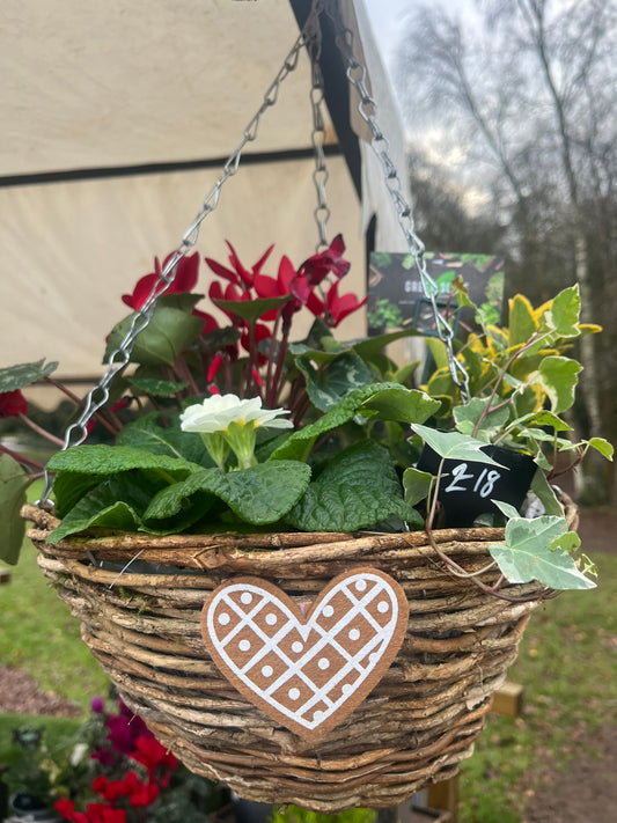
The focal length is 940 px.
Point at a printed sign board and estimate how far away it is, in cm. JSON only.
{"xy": [411, 299], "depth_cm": 87.8}
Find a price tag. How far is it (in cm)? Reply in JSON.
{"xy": [479, 483], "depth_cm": 52.0}
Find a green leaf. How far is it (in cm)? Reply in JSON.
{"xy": [236, 492], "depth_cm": 49.6}
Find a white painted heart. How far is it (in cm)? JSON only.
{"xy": [306, 645], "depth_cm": 48.4}
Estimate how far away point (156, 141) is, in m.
1.118
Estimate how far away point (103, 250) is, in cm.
127.7
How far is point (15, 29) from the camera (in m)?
0.836
